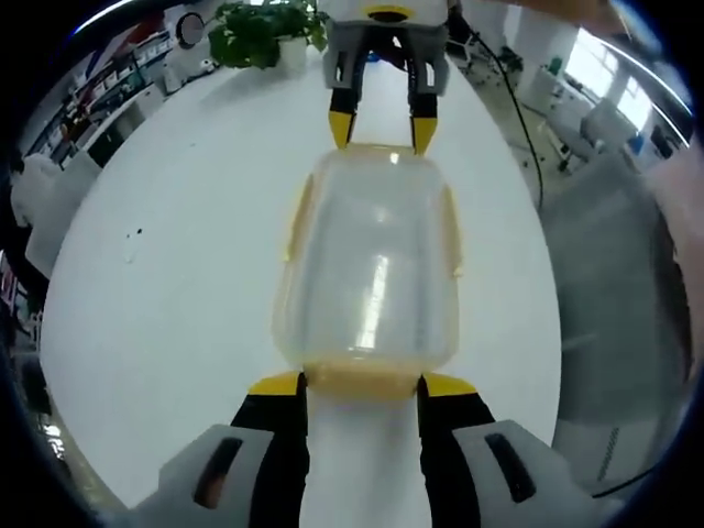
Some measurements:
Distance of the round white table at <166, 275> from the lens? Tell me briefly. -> The round white table at <166, 275> sits about 211 mm away.
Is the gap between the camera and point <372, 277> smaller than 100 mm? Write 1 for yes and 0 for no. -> 0
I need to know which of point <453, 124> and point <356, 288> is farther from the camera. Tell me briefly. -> Point <453, 124> is the more distant one.
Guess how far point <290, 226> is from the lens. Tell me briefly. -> Estimated at 236 mm.
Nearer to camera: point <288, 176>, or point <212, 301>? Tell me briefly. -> I'd say point <212, 301>.
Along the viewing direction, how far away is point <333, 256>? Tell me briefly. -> Its depth is about 216 mm.
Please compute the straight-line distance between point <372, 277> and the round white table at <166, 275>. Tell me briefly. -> Straight line: 246 mm.
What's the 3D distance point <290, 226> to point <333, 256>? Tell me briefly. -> Somewhere around 62 mm.
